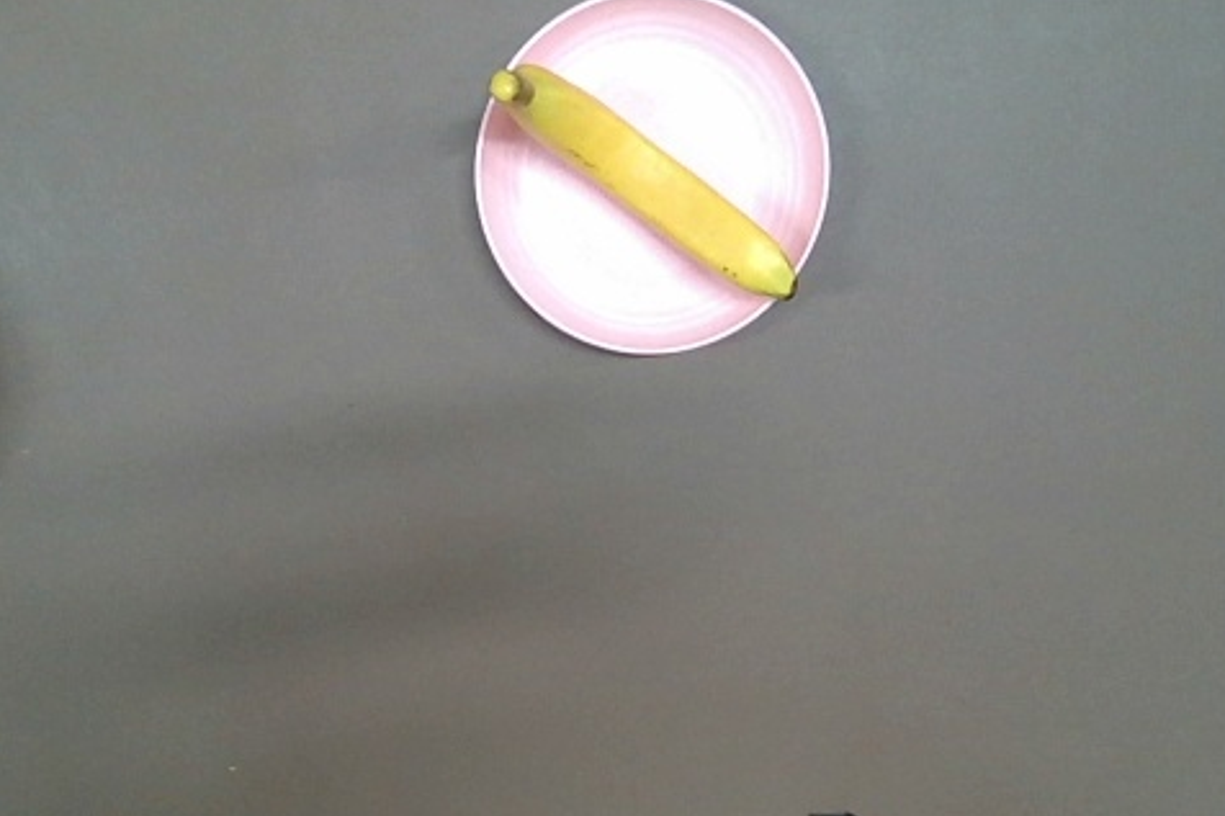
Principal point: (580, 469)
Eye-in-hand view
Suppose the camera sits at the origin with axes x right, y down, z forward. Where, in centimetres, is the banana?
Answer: (-1.4, -19.2, 52.5)
